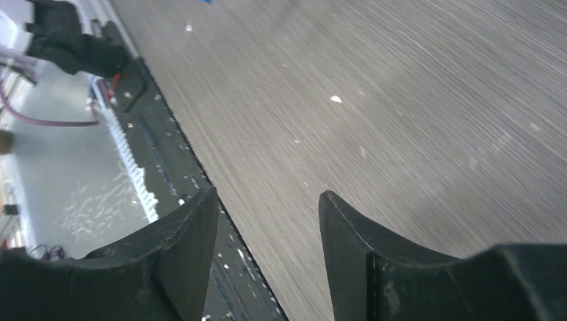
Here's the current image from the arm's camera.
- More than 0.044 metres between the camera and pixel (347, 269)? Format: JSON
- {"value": true}
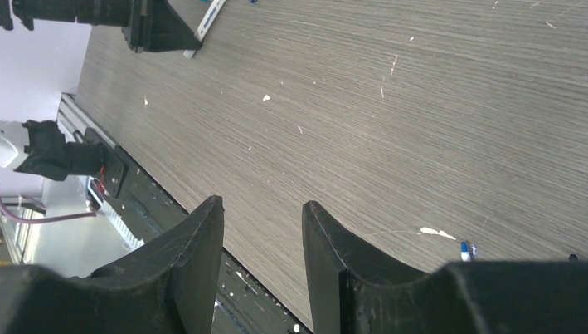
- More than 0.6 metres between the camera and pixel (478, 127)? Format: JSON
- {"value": false}
